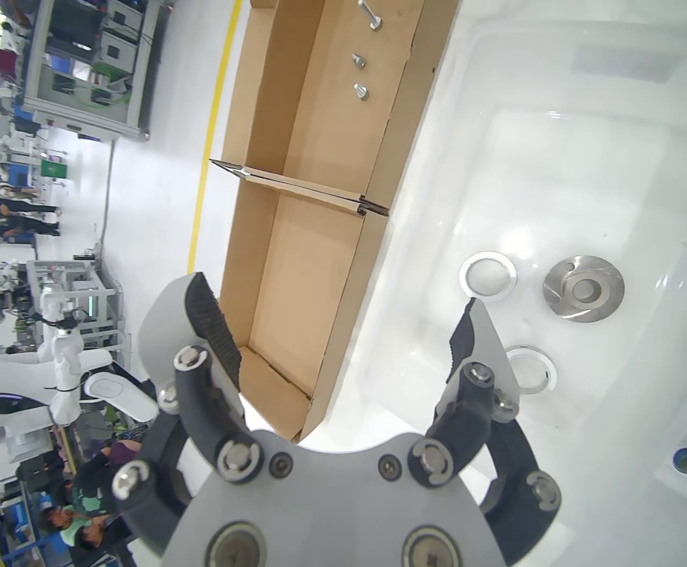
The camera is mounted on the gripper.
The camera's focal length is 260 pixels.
Input: Estimate the distance between the camera and the point at (572, 277). Measure in centimetres. Use a full sentence.
Output: The camera is separated from the point at (572, 277) by 20.1 centimeters.
Input: Distance of the point at (121, 476) from the lens, in centimetres? Use a full sentence.
Output: The camera's distance to the point at (121, 476) comes out to 6.2 centimeters.
Input: What is the depth value of the point at (327, 278), in centimetres? Use a full sentence.
Output: Seen from the camera, the point at (327, 278) lies at a depth of 36.5 centimeters.
Input: Distance of the point at (269, 533) from the lens, in centimetres? Use a full sentence.
Output: Looking through the camera, the point at (269, 533) is about 4.9 centimeters away.
Input: Nearer to camera: the point at (143, 499), or the point at (246, 333)? Use a full sentence.
Output: Between the point at (143, 499) and the point at (246, 333), the one closer to the camera is the point at (143, 499).
Input: distance the point at (269, 533) and the point at (572, 277)
Measure in centimetres. Use a full sentence.
Output: From the point at (269, 533) to the point at (572, 277) it is 26.5 centimeters.
